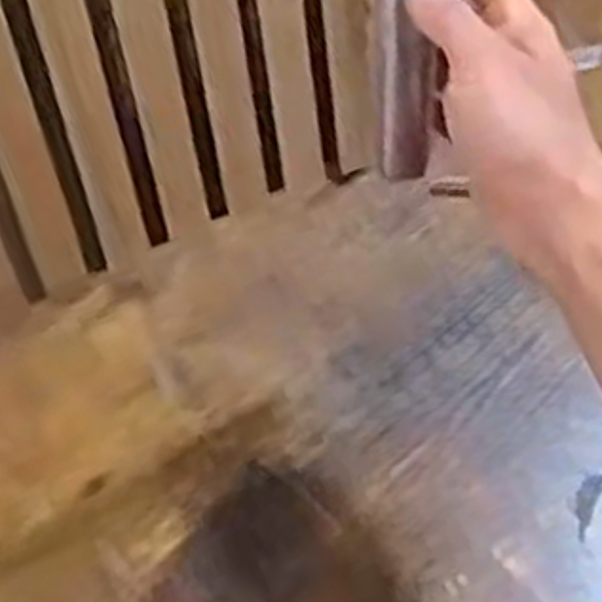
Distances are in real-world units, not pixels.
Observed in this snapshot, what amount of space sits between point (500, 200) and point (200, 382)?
33.4cm

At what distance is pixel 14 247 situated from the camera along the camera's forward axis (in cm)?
60.6

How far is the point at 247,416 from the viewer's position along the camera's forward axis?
0.813 m

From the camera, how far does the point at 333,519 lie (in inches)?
30.31

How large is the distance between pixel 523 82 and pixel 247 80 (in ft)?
0.459

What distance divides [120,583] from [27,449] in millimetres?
104

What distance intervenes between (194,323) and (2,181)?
0.920 ft

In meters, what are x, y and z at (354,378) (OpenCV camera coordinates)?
(0.032, 0.046, 0.814)

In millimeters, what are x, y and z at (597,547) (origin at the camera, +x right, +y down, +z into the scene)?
(160, 133, 741)

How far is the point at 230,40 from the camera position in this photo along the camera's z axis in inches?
23.32

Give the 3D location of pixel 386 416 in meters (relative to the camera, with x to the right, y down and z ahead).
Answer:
(0.050, 0.067, 0.798)

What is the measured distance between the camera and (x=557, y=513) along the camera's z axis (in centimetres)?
75.2

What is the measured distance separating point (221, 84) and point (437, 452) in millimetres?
276

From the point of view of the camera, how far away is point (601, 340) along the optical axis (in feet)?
1.712

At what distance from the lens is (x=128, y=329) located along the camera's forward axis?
0.846 m

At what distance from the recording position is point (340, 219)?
880 mm

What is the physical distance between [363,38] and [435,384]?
257 mm

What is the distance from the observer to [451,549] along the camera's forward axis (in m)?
0.750
